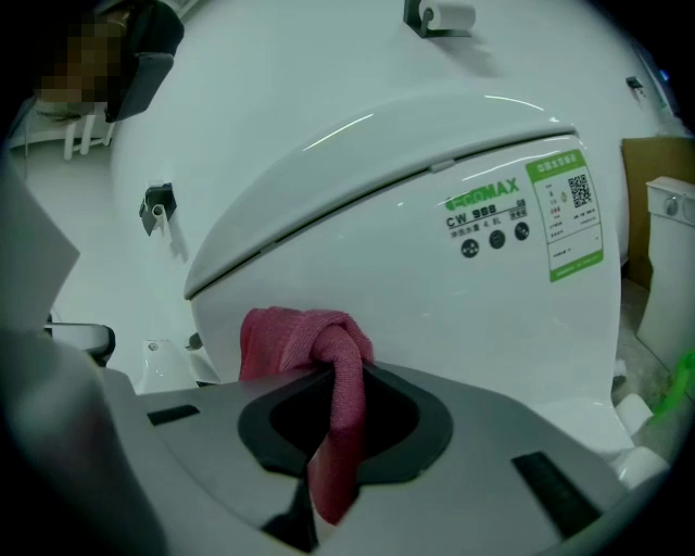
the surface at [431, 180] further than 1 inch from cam yes
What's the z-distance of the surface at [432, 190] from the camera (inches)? approximately 2.6 inches
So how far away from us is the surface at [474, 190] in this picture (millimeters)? approximately 62 millimeters
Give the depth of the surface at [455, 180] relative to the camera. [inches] approximately 2.5 inches
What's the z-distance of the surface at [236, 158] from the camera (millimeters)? approximately 341 millimeters
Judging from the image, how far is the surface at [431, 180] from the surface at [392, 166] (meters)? approximately 0.020 meters
